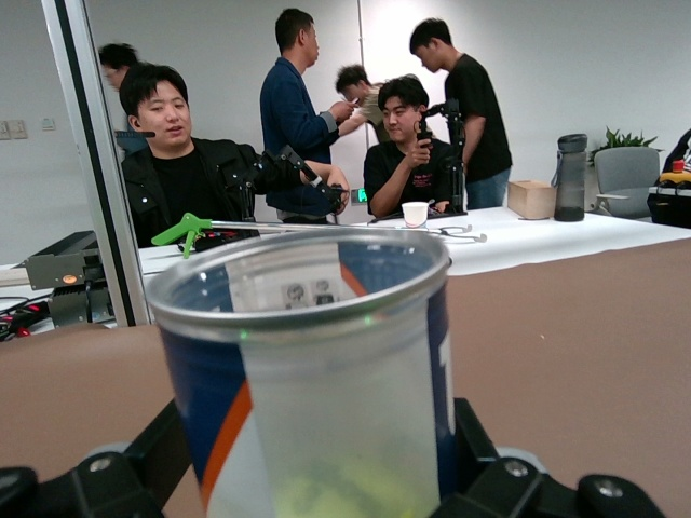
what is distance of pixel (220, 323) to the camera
Somewhere near 88 millimetres.
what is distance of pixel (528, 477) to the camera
Somewhere near 101 millimetres.
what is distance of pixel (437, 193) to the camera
Somewhere near 1693 millimetres.
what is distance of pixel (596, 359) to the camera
Somewhere near 448 millimetres.
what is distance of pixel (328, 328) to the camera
Somewhere near 88 millimetres.
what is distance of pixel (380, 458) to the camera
Somewhere near 97 millimetres.
